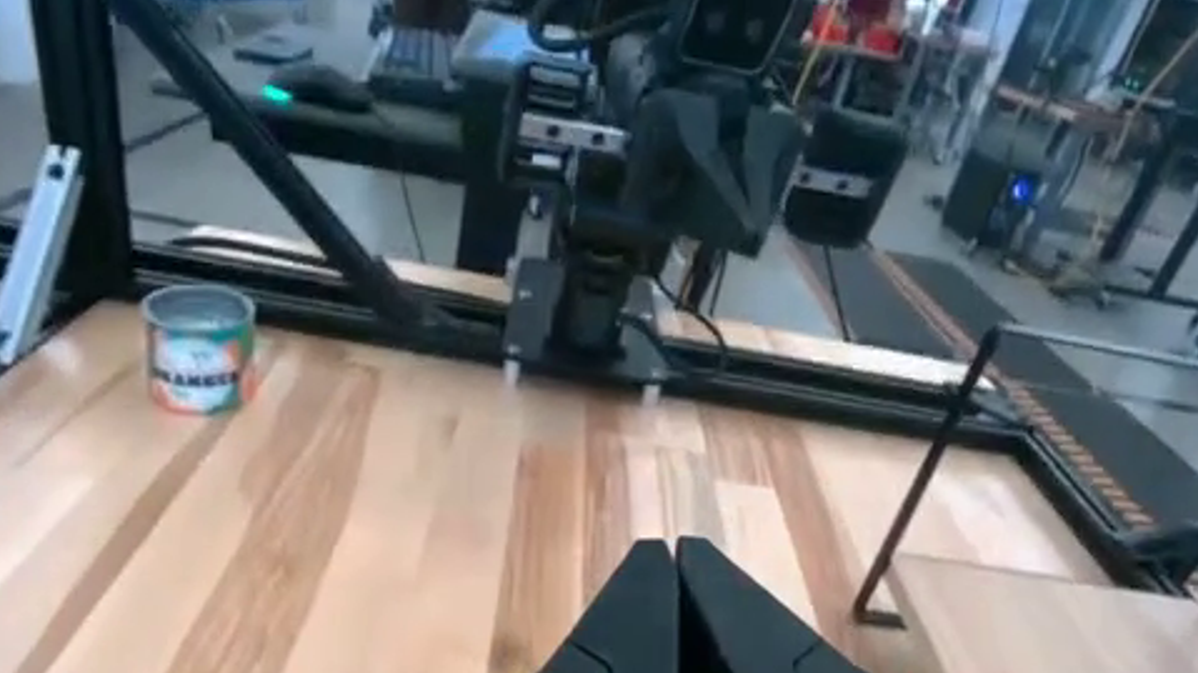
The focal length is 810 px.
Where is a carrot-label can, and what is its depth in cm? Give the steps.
Location: (198, 313)
Edges: (198, 286), (198, 414)
Apparent span = 414 - 286 = 128 px
Actual span ≈ 7.9 cm
Depth = focal length × actual span / apparent span = 810 × 7.9 / 128 = 50.0 cm
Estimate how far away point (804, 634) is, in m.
0.077
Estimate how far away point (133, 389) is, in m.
0.498
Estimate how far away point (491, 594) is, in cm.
41.0
